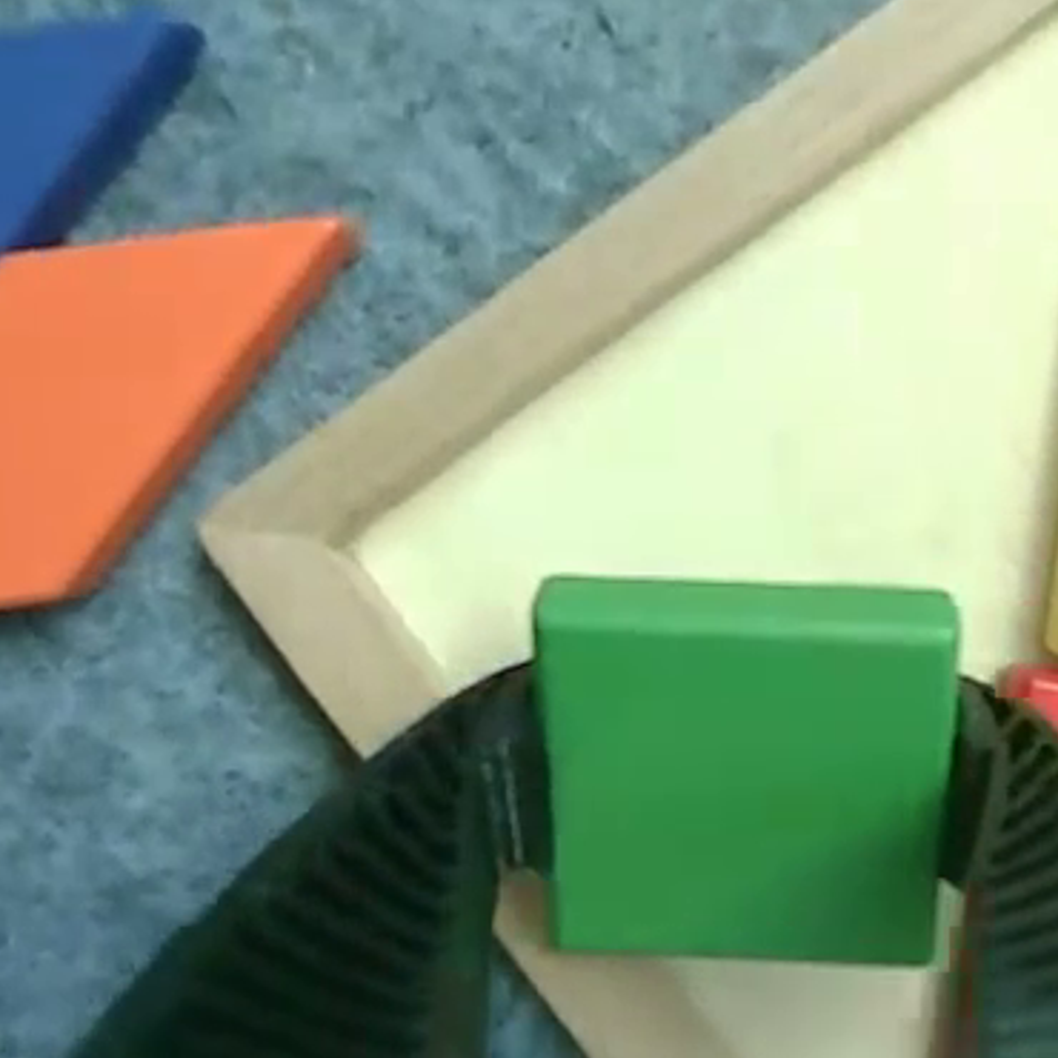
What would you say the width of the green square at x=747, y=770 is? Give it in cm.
3.5 cm
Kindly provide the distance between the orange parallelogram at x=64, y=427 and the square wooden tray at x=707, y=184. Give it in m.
0.068 m
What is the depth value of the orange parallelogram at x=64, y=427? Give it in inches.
5.1 in
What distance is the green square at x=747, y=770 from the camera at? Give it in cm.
11.3 cm
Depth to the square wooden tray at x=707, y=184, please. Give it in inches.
5.2 in
